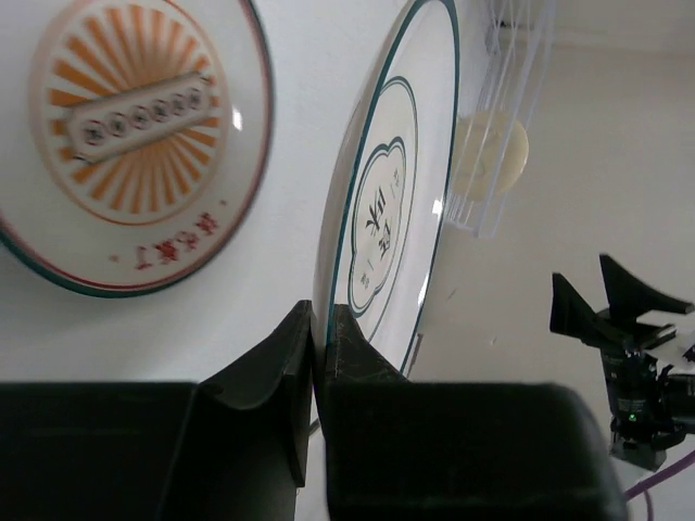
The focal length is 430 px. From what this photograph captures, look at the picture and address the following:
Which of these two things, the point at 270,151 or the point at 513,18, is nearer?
the point at 270,151

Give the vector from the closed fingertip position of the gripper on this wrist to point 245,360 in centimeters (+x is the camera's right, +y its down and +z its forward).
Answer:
(-1.5, 0.4, -5.7)

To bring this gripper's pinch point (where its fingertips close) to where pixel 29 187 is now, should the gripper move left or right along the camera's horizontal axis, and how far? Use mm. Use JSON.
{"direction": "left", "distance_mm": 124}

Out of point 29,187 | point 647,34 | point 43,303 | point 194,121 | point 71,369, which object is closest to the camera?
point 29,187

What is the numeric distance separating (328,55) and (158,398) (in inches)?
14.36

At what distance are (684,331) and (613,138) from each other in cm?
51.8

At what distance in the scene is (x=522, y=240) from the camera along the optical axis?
3.288 ft

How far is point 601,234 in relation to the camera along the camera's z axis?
3.059 feet

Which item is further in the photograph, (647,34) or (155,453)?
(647,34)

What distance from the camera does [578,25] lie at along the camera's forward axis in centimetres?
81.9

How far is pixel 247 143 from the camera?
29.0cm

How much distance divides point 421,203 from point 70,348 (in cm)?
19.9

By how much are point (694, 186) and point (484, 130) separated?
515mm

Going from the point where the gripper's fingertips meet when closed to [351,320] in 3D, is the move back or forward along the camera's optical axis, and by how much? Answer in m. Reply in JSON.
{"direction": "back", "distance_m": 0.026}

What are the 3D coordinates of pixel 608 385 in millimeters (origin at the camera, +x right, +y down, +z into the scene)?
(361, 162, 565)

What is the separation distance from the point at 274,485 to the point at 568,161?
1.055m

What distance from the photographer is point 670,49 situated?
0.816 m

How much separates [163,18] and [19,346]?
0.557 ft

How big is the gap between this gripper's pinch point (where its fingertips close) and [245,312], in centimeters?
22.1

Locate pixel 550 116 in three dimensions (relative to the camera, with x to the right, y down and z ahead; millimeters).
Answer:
(474, -333, 951)

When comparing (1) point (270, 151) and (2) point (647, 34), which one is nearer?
(1) point (270, 151)

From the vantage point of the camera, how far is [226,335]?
34.1cm

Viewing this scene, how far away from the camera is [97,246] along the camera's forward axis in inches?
8.39

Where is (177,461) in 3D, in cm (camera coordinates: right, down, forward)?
(-1.5, 1.8, 3.8)

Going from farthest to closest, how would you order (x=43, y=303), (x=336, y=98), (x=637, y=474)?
(x=637, y=474)
(x=336, y=98)
(x=43, y=303)

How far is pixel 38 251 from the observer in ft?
0.616

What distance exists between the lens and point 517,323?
1024 mm
